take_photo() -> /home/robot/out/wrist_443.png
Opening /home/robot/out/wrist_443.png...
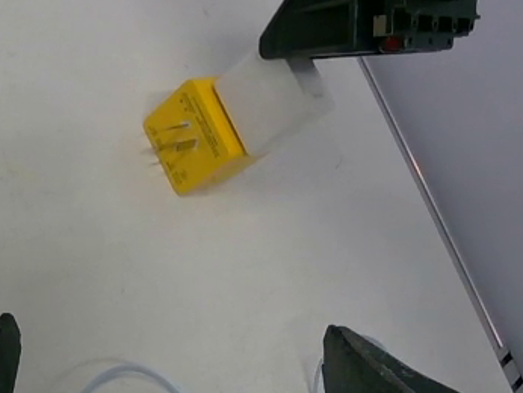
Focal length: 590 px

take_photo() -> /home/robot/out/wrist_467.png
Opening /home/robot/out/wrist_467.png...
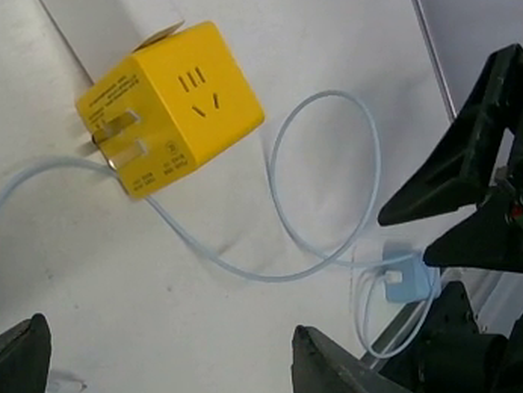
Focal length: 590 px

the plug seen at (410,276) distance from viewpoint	48.9 cm.
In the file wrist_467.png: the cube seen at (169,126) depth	27.2 cm.
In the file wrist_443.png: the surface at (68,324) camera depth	31.9 cm.
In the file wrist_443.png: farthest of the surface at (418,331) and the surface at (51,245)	The surface at (418,331).
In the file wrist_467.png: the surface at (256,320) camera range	37.8 cm.
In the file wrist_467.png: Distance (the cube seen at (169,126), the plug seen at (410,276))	28.8 cm.
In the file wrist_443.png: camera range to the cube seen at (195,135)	39.5 cm.
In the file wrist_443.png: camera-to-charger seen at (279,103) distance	36.9 cm.
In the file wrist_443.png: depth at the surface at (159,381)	34.3 cm.
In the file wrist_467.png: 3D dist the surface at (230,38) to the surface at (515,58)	17.1 cm.
